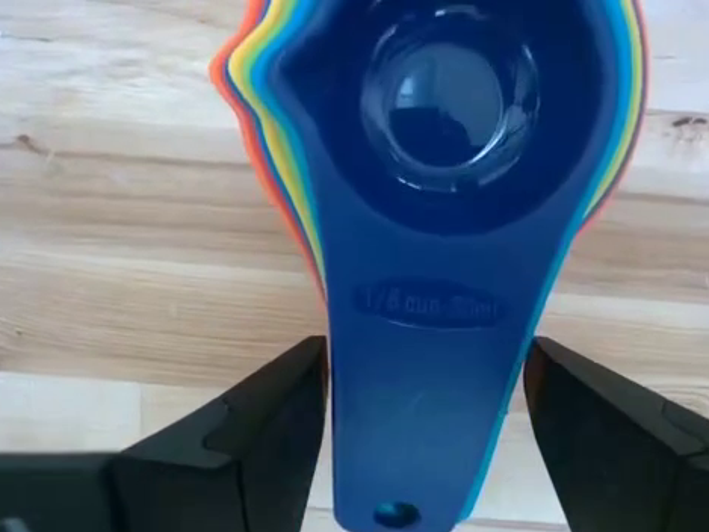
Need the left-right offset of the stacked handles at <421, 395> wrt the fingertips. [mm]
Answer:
Estimate: 3 millimeters to the left.
